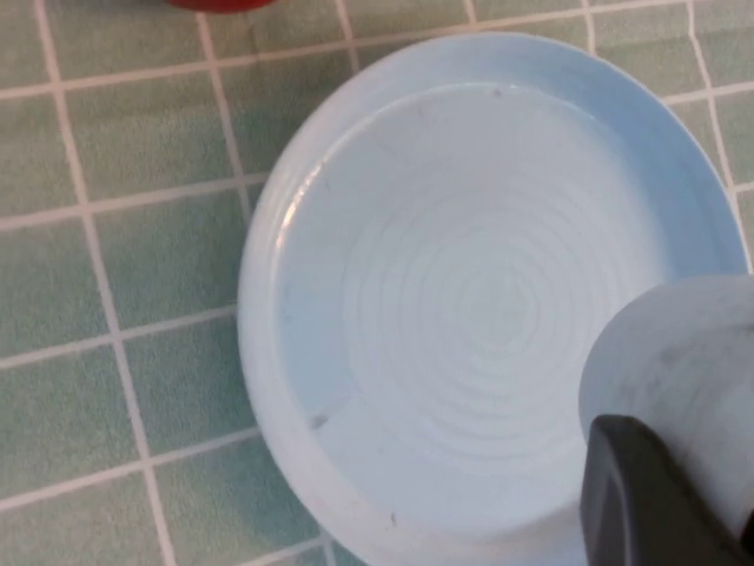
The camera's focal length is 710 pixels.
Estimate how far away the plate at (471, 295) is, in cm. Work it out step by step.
Physical size ≈ 21.0 cm
Opposite edges: (334, 537), (598, 60)
Apparent size = √((598 - 334)² + (537 - 60)²) = 545 px
Depth = focal length · physical size / apparent size = 710 · 21.0 / 545 = 27.4 cm
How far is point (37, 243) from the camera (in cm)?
24.9
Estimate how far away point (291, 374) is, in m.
0.250
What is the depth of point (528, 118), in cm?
29.6
